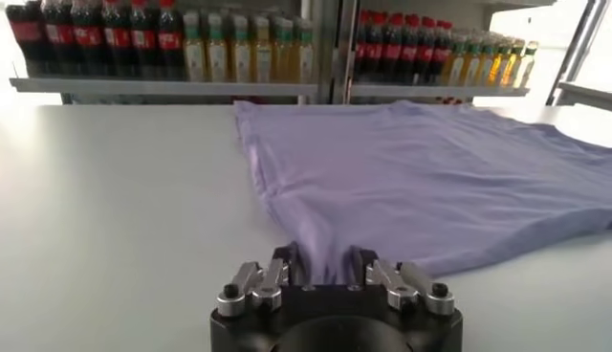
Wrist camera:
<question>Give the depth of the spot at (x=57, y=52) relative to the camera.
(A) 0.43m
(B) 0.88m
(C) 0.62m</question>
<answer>B</answer>
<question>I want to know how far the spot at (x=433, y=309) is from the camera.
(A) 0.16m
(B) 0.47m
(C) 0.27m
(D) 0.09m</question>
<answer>A</answer>
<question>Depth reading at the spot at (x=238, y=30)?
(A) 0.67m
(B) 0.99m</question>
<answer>B</answer>
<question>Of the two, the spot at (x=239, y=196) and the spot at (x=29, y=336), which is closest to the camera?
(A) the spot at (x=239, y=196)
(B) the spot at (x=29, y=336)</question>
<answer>B</answer>
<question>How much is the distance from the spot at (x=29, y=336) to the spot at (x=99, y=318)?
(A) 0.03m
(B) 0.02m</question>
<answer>A</answer>
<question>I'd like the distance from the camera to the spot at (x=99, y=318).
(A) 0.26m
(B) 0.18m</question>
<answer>B</answer>
